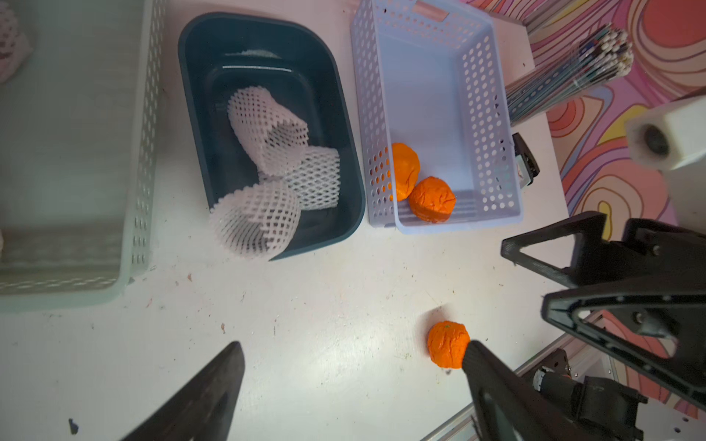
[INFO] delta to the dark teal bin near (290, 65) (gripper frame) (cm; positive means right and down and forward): [-8, -11, +32]
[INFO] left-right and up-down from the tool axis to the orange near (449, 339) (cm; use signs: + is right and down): [+14, +22]
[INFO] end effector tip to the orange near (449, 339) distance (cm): 32
